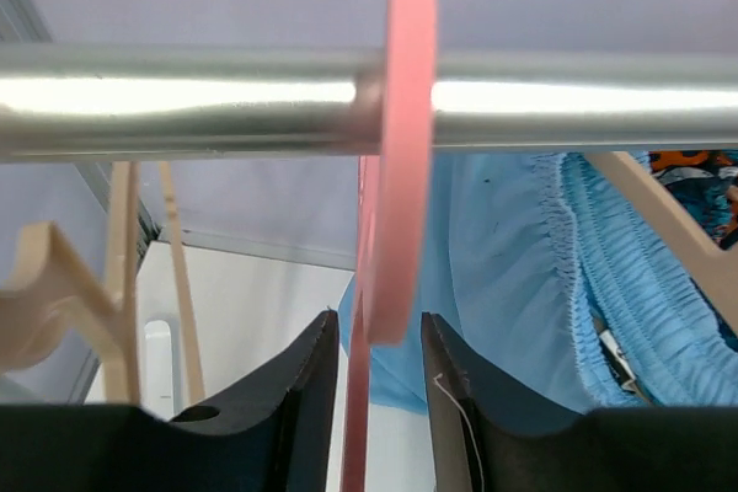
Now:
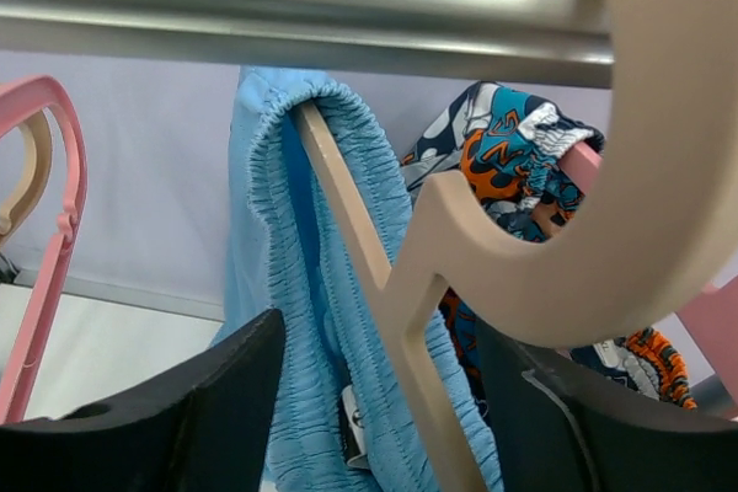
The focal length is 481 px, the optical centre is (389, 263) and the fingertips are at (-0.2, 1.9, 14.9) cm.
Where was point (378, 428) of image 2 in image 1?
[647, 360]
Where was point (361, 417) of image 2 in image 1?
[624, 353]
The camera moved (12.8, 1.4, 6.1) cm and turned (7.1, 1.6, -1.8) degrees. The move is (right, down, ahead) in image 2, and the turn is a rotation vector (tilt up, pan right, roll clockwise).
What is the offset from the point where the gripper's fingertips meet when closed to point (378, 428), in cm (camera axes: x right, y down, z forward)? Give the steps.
In image 1: (647, 360)
Lens distortion: small
Corrected for the turn = (647, 360) rotated by (-7.1, -1.6, 1.8) degrees = (634, 430)
Disparity in x = 634 - 378 = 256 px
Pixels from centre = 634 - 389 = 245 px
Depth = (focal length * move right - pixels from centre * move ahead) / disparity = (481 * 12.8 - 245 * 6.1) / 256 = (6156.8 - 1494.5) / 256 = 4662.3 / 256 = 18.2 cm
Right of the camera = (x - centre x) * depth / focal length = (378 - 389) * 18.2 / 481 = -0.4 cm
Down from the camera = (y - centre y) * depth / focal length = (428 - 263) * 18.2 / 481 = 6.2 cm
Offset = (right, down, depth) - fingertips = (-0.4, 6.2, 18.2) - (-0.2, 1.9, 14.9) = (-0.2, 4.3, 3.3) cm
Between the fingers? no
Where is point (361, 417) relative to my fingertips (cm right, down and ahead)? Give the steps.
In image 1: (624, 353)
Lens distortion: small
Corrected for the turn = (624, 353) rotated by (-7.1, -1.6, 1.8) degrees = (611, 422)
Disparity in x = 611 - 361 = 250 px
Pixels from centre = 611 - 389 = 222 px
Depth = (focal length * move right - pixels from centre * move ahead) / disparity = (481 * 12.8 - 222 * 6.1) / 250 = (6156.8 - 1354.2) / 250 = 4802.6 / 250 = 19.2 cm
Right of the camera = (x - centre x) * depth / focal length = (361 - 389) * 19.2 / 481 = -1.1 cm
Down from the camera = (y - centre y) * depth / focal length = (417 - 263) * 19.2 / 481 = 6.1 cm
Offset = (right, down, depth) - fingertips = (-1.1, 6.1, 19.2) - (-0.2, 1.9, 14.9) = (-0.9, 4.2, 4.3) cm
Between the fingers? no
